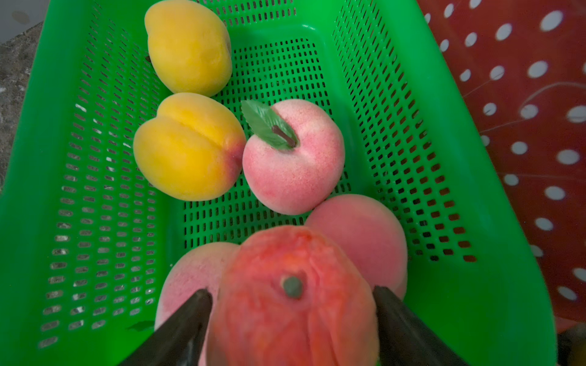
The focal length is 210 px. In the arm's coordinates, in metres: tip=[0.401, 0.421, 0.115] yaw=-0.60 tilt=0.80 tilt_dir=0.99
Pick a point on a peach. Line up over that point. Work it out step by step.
Peach: pixel (352, 219)
Spot straight below the gripper: (293, 298)
Offset right in the picture ≈ 0.036 m
Offset up in the picture ≈ 0.038 m
Picture right, in the arm's axes = (cos(yaw), sin(yaw)) = (cos(-0.60), sin(-0.60)) = (0.825, -0.565)
Picture up, in the arm's axes = (-sin(yaw), cos(yaw)) = (0.565, 0.825)
Move = offset right × picture right + offset up × picture up = 0.036 × (0.825, -0.565) + 0.038 × (0.565, 0.825) = (0.051, 0.011) m
New position = tip + move = (0.401, 0.421) + (0.051, 0.011) = (0.452, 0.432) m
Distance to move = √(0.051² + 0.011²) = 0.052 m
Already lined up (within 0.02 m)? 0.052 ≥ 0.02, so no
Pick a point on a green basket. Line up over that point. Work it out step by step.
Green basket: pixel (96, 235)
Spot straight below the gripper: (293, 298)
Offset right in the picture ≈ -0.136 m
Offset up in the picture ≈ 0.028 m
Picture right, in the arm's axes = (cos(yaw), sin(yaw)) = (cos(-0.60), sin(-0.60)) = (0.825, -0.565)
Picture up, in the arm's axes = (-sin(yaw), cos(yaw)) = (0.565, 0.825)
Move = offset right × picture right + offset up × picture up = -0.136 × (0.825, -0.565) + 0.028 × (0.565, 0.825) = (-0.096, 0.100) m
New position = tip + move = (0.401, 0.421) + (-0.096, 0.100) = (0.305, 0.521) m
Distance to move = √((-0.096)² + 0.100²) = 0.139 m
Already lined up (within 0.02 m)? 0.139 ≥ 0.02, so no
